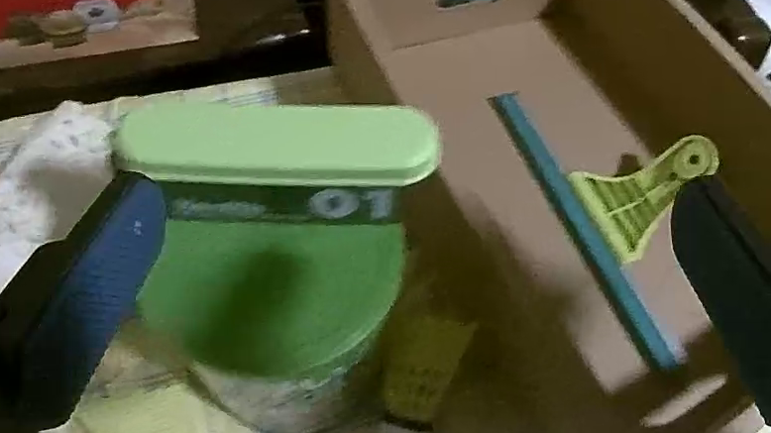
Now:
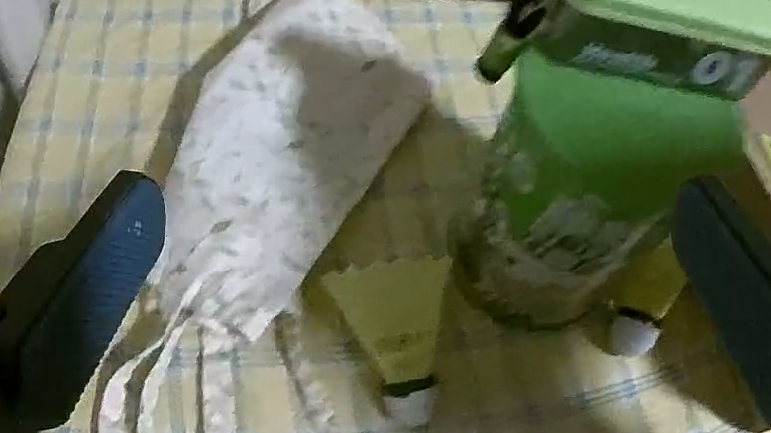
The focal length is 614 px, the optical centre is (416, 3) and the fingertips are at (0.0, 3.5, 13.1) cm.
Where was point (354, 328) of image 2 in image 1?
out of view
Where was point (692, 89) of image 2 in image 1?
[327, 222]
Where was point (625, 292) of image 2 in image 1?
[383, 394]
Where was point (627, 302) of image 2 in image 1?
[387, 405]
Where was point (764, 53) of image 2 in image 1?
[390, 183]
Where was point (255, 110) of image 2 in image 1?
[8, 251]
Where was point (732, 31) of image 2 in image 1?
[339, 171]
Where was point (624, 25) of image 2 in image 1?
[203, 183]
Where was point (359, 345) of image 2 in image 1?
out of view
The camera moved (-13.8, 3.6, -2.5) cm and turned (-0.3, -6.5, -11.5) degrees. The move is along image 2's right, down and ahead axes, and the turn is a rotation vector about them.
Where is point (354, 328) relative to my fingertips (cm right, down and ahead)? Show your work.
Match in image 1: out of view, so can't triangulate
Estimated depth: about 25.8 cm
Right of the camera: about -2.9 cm
Down from the camera: about 15.3 cm
Offset = (right, down, depth) - fingertips = (-2.9, 15.3, 25.8) - (0.0, 3.5, 13.1) = (-2.9, 11.8, 12.7) cm
Would closing now pinch that exact spot? no
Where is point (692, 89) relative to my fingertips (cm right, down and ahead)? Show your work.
Match in image 1: (327, 222)
Lens distortion: too large to triangulate
Estimated depth: about 23.7 cm
Right of the camera: about 11.5 cm
Down from the camera: about 3.6 cm
Offset = (right, down, depth) - fingertips = (11.5, 3.6, 23.7) - (0.0, 3.5, 13.1) = (11.5, 0.1, 10.6) cm
Would closing now pinch that exact spot? no
